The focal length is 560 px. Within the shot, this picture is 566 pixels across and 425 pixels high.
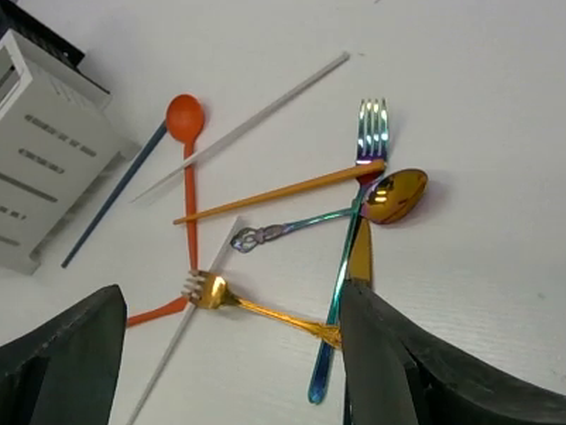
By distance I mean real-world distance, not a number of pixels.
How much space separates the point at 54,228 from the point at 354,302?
1.703 ft

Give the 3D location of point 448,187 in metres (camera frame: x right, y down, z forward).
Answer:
(0.105, -0.016, 0.364)

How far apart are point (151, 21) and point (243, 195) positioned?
28.7 centimetres

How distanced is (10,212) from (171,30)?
0.253 m

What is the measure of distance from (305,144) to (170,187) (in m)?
0.140

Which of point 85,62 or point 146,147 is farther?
point 85,62

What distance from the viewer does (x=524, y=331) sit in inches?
12.19

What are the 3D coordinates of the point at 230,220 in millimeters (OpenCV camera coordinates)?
(-43, 7, 452)

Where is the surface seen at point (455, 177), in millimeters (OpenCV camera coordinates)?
(110, -22, 364)

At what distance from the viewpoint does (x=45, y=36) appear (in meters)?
0.610

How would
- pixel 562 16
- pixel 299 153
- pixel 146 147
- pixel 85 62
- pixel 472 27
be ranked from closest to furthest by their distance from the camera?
pixel 562 16
pixel 472 27
pixel 299 153
pixel 146 147
pixel 85 62

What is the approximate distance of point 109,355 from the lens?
0.128 metres

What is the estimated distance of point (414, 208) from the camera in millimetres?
371

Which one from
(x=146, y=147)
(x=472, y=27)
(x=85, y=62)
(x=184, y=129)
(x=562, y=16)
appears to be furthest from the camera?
(x=85, y=62)

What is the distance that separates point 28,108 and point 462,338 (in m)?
0.382

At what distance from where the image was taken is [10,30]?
1.670ft

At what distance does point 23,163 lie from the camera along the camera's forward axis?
19.32 inches

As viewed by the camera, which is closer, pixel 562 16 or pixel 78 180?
pixel 562 16

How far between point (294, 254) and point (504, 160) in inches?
6.03

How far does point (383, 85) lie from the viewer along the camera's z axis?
42.2cm

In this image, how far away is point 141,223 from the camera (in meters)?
0.508

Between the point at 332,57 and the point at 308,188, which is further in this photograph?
the point at 332,57

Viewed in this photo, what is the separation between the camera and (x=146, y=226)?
503 millimetres
